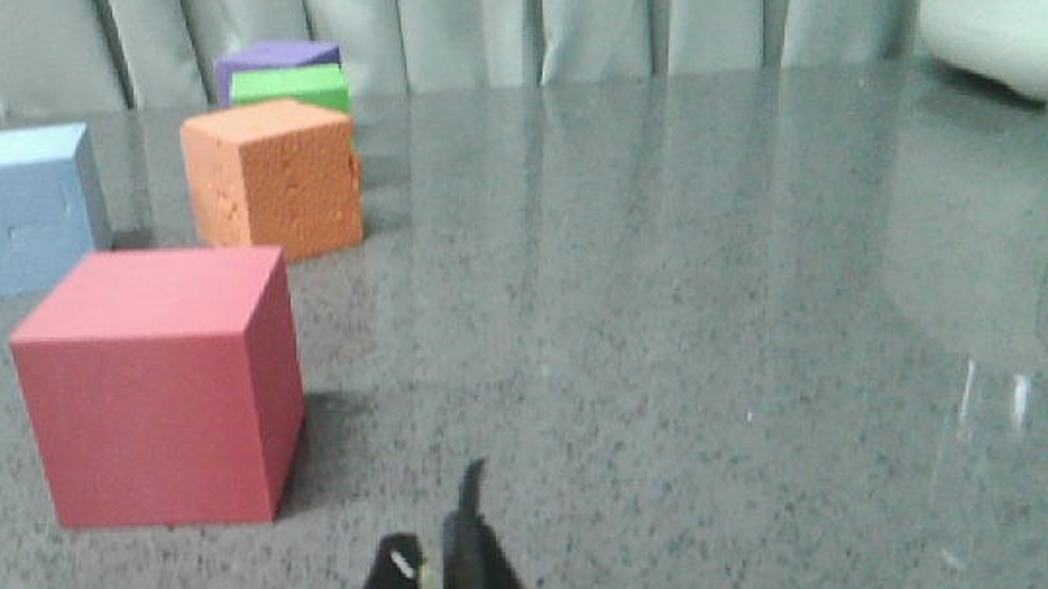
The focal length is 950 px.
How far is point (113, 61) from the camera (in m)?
0.76
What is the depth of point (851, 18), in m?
0.74
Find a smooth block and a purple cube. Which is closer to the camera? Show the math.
Smooth block: pixel (159, 361), depth ≈ 24.8 cm
Purple cube: pixel (270, 55), depth ≈ 60.3 cm
Depths: 24.8 < 60.3
Answer: smooth block
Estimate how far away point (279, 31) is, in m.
0.74
